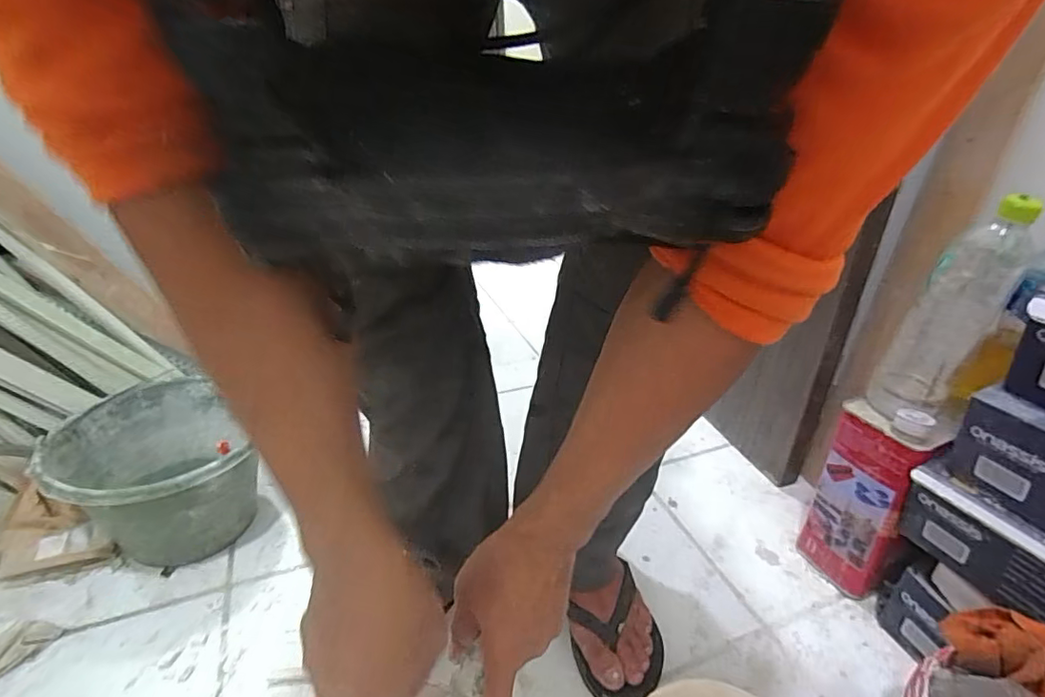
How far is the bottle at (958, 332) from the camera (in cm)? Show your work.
Opposite edges: (1012, 193), (900, 439)
Physical size ≈ 29.1 cm
Size in pixels = sqrt((1012 - 900)^2 + (439 - 193)^2) = 270 px
Focal length ≈ 540 px
Distance from the camera = focal length * physical size / size in pixels = 540 * 29.1 / 270 = 58.2 cm
